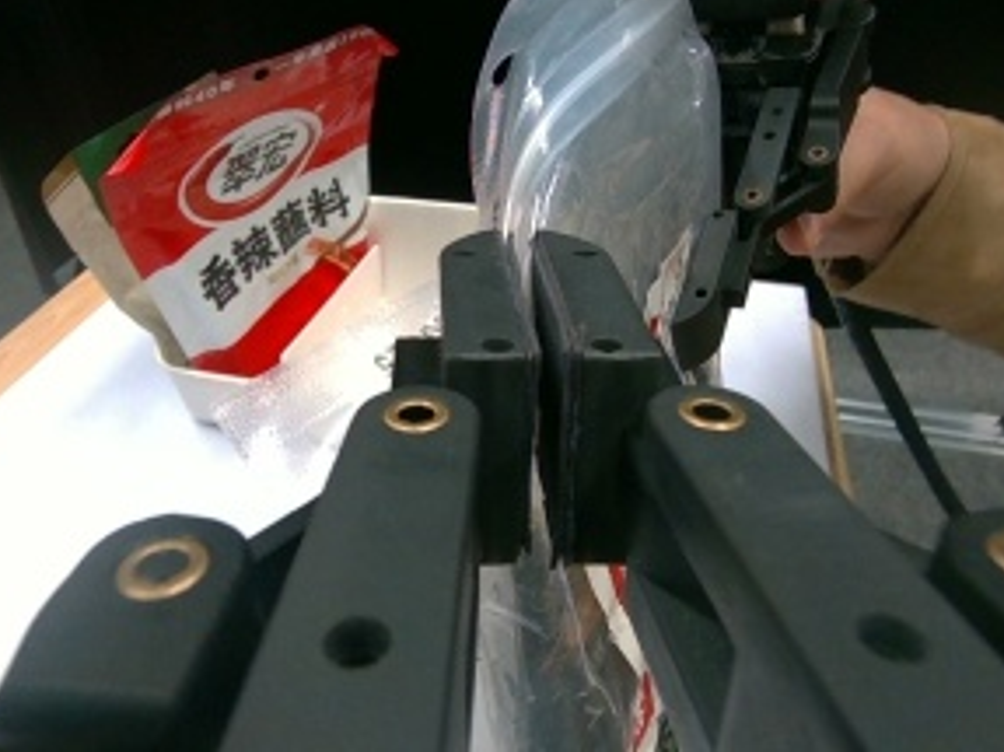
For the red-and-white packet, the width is 0.177 m.
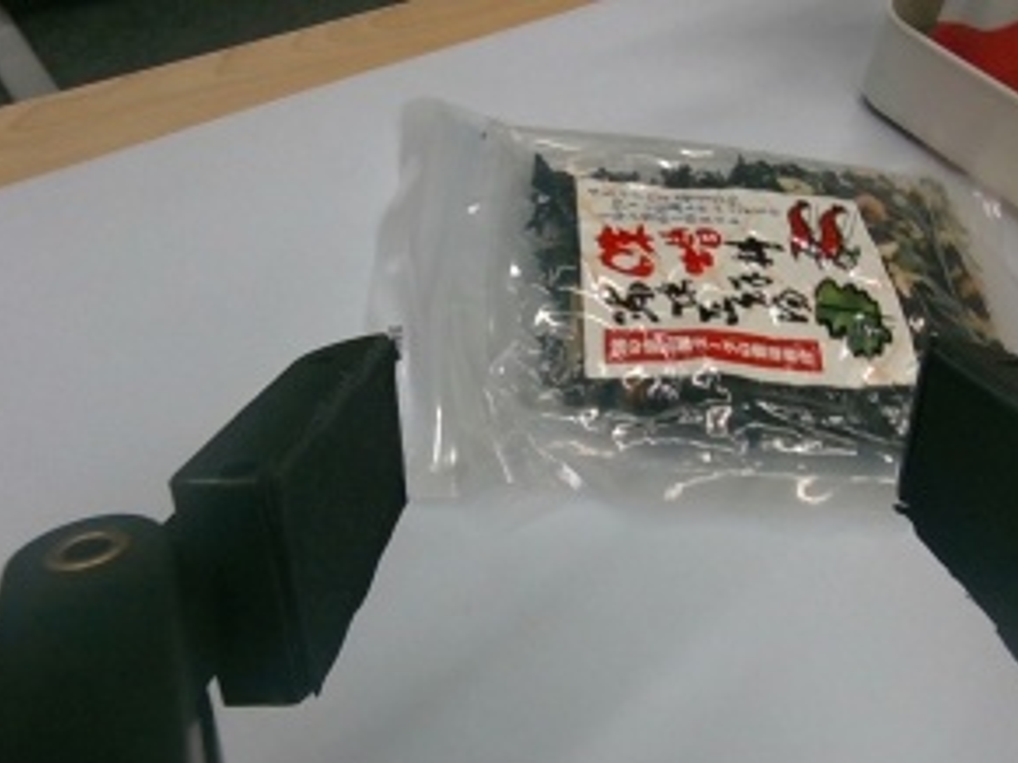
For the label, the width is 0.118 m.
